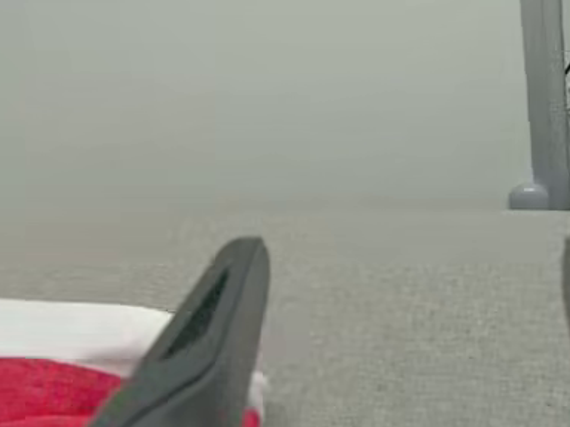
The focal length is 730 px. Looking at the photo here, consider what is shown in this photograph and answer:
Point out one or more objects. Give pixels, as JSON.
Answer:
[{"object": "white band", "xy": [30, 332]}]

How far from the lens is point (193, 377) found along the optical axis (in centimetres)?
8.2

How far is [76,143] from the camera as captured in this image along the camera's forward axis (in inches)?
34.64

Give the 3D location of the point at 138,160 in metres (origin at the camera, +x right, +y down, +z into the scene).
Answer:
(-0.161, -0.059, 0.857)

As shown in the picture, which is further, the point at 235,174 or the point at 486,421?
the point at 235,174

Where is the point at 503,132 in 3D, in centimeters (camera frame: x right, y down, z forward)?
(20.5, -7.6, 67.2)

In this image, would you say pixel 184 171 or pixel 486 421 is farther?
pixel 184 171

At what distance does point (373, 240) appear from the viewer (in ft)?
1.33

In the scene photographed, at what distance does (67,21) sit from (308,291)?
21.55 inches

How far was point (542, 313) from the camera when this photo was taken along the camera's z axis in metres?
0.31

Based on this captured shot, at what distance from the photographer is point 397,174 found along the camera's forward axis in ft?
2.42

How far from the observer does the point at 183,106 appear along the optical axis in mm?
796

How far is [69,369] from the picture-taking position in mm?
238

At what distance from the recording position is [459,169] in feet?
2.33

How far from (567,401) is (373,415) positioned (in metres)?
0.07

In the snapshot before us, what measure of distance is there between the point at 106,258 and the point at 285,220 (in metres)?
0.11

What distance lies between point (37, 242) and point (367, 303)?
25.4 centimetres
